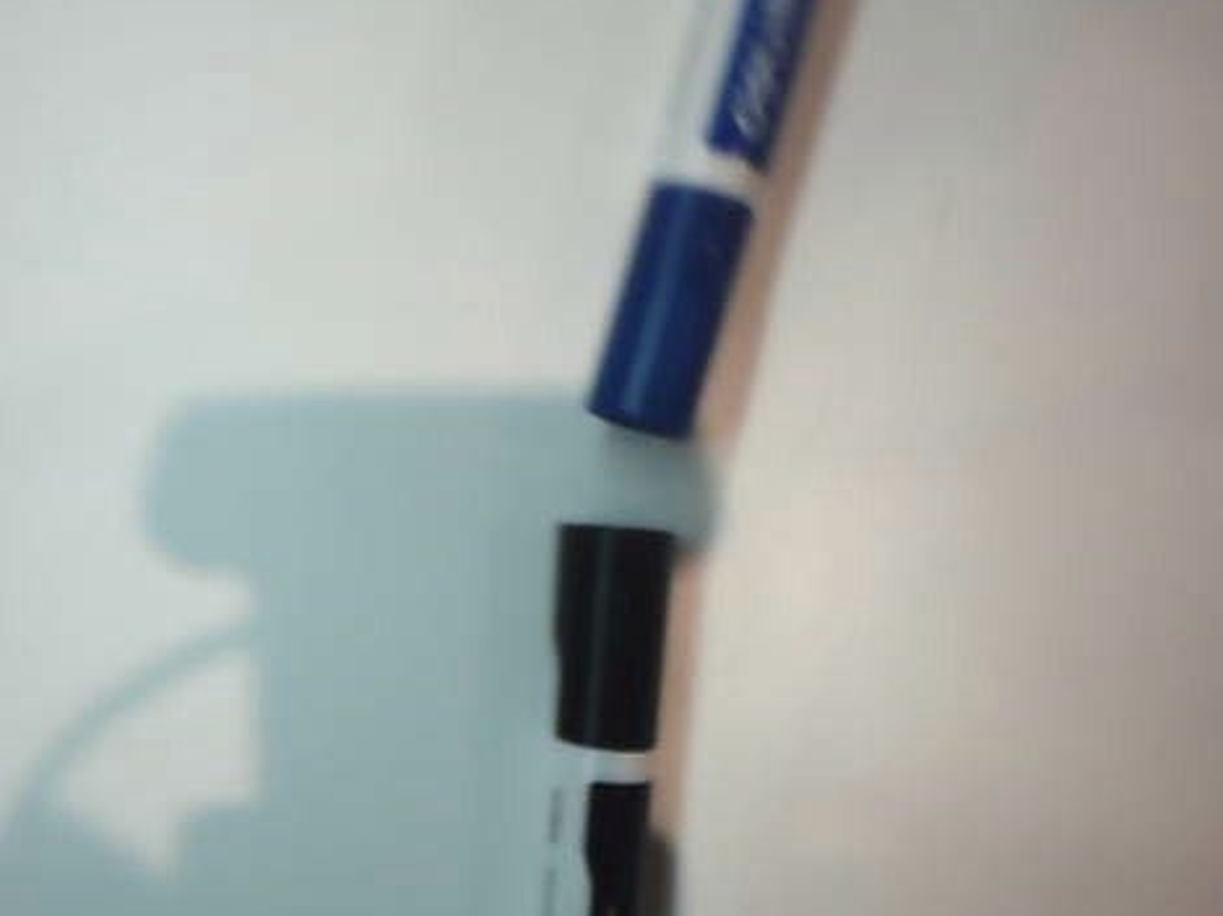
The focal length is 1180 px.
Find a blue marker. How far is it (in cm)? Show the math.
Pixel: (755, 9)
Endpoints: (656, 178), (751, 205)
Apparent size = √((751 - 656)² + (205 - 178)²) = 99 px
Physical size ≈ 1.4 cm
Depth = focal length × physical size / apparent size = 1180 × 1.4 / 99 = 16.7 cm
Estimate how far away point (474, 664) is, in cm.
18.2
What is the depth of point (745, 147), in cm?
15.5
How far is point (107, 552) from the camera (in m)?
0.191
